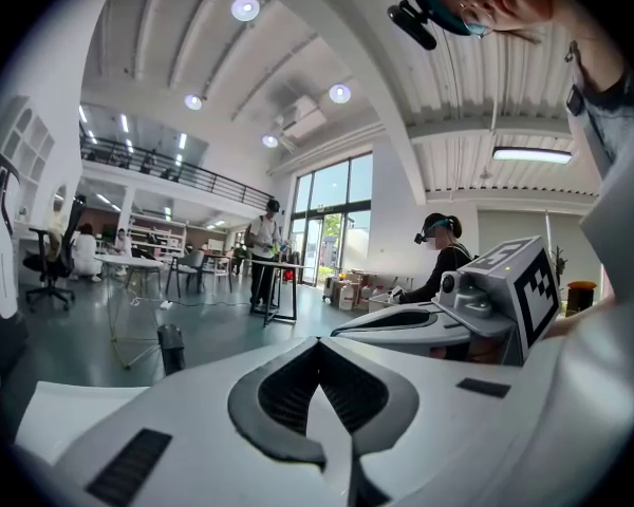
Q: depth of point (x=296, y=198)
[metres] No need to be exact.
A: 6.33 m
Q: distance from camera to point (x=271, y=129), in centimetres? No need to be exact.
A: 528 cm
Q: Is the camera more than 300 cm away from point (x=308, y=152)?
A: yes
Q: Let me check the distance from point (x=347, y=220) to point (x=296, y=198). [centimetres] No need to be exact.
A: 274 cm
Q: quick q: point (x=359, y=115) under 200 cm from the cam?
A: no
